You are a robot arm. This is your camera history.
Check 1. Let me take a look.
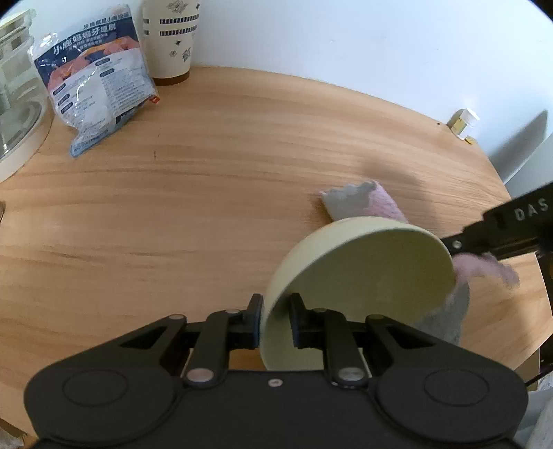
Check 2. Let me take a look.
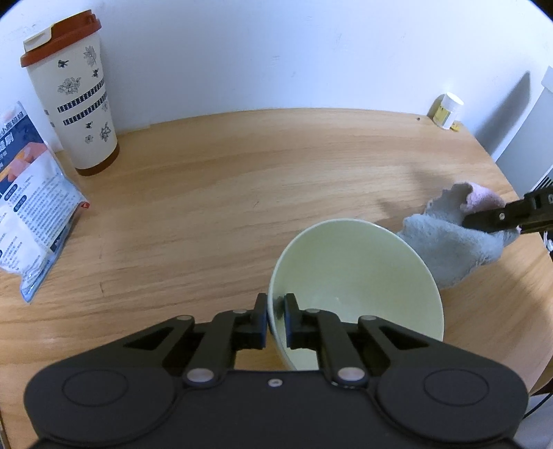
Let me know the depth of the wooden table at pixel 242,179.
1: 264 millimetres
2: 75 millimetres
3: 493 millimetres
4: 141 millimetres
1: 264 millimetres
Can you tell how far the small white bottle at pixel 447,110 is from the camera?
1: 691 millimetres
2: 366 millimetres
2: 366 millimetres
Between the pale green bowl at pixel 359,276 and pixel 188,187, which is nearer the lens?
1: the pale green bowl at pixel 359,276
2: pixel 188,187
1: the pale green bowl at pixel 359,276
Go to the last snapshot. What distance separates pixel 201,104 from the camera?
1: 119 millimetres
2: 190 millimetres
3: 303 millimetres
3: 303 millimetres
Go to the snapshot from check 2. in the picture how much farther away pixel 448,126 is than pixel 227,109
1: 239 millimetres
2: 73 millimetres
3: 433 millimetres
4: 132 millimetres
2: 73 millimetres
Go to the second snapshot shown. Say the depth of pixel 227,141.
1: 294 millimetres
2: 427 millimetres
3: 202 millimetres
1: 294 millimetres
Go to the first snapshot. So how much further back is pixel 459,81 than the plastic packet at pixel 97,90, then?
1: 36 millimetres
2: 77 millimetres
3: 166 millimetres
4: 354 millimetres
3: 166 millimetres
